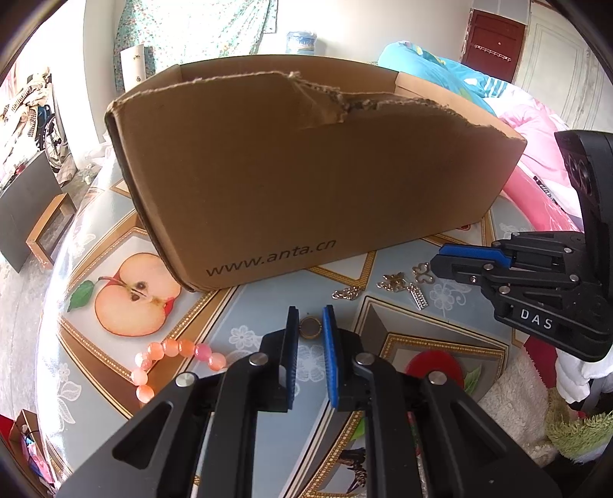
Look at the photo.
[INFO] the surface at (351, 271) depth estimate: 16 cm
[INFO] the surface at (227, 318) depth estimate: 13 cm
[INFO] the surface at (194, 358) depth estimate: 11 cm
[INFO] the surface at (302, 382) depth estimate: 11 cm
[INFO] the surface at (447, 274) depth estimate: 13 cm
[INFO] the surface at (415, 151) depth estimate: 10 cm
